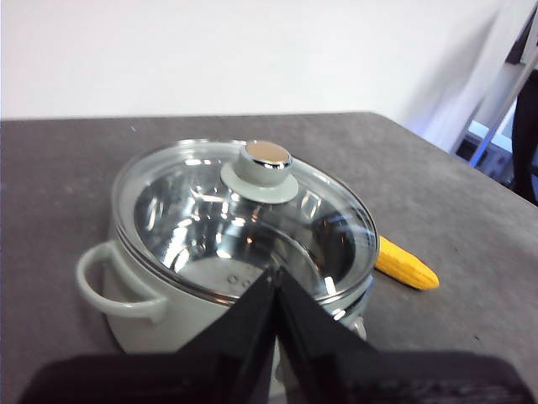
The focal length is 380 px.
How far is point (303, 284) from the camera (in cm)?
38.9
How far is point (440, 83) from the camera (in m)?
1.297
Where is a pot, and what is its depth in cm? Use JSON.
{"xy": [160, 323], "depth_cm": 27.3}
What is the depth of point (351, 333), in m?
0.086
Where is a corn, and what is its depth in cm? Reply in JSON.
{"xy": [405, 265], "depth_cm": 50.7}
